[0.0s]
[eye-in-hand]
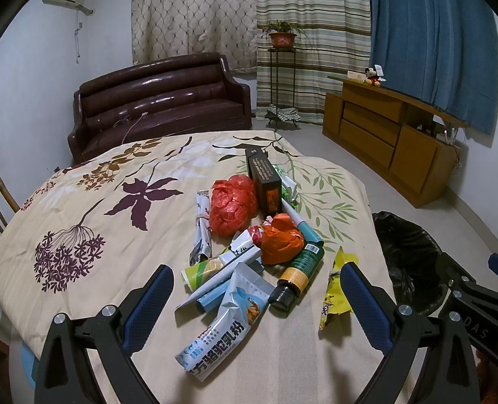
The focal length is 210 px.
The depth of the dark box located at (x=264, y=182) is 8 inches.
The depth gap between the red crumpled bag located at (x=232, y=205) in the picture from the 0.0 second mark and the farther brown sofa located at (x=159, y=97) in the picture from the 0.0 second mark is 67 inches.
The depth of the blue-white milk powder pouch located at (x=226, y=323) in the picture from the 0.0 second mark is 5 inches.
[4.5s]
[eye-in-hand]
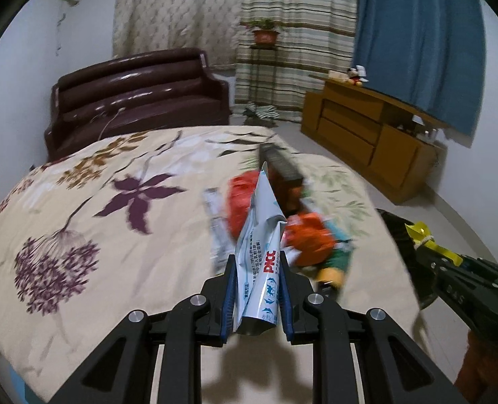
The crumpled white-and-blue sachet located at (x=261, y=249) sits 4 inches from the camera.
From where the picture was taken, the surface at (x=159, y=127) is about 65 inches away.
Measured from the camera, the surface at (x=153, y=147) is 16 inches away.
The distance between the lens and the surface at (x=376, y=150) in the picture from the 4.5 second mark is 50 inches.
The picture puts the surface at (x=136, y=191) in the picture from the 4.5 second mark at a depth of 10 inches.
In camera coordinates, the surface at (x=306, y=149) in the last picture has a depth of 70 inches.
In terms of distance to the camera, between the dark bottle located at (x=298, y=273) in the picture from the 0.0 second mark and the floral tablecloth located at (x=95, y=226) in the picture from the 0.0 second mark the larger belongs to the floral tablecloth.
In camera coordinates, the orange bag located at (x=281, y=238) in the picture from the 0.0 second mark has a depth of 7 inches.
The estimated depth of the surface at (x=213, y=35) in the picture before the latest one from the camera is 75 inches.
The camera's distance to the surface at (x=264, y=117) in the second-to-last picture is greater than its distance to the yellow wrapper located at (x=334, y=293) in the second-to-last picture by 91 inches.
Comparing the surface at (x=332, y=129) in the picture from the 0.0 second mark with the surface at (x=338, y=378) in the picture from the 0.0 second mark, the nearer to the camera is the surface at (x=338, y=378) in the picture from the 0.0 second mark.
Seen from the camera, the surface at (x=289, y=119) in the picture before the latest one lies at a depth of 82 inches.
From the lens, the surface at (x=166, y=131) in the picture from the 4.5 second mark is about 19 inches away.
